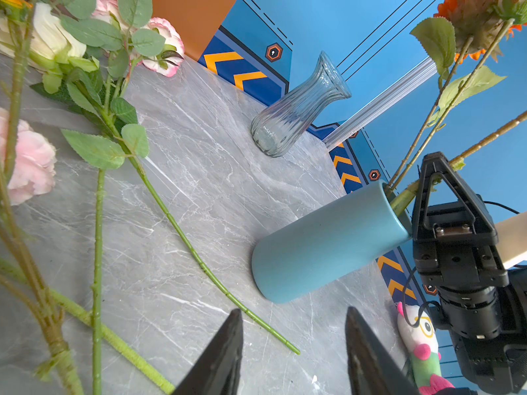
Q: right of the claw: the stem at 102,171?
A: Nope
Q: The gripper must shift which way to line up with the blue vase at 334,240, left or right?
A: Right, no doubt.
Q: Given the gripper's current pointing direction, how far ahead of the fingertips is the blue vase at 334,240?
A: About 14.7 cm, forward only.
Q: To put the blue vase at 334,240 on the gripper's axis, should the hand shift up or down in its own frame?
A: Move down.
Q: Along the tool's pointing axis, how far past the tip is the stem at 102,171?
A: Looks like 14.8 cm.
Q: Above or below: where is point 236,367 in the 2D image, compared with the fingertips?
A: Point 236,367 appears below the fingertips in the 2D image.
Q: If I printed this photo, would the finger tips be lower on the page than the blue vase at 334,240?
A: Yep.
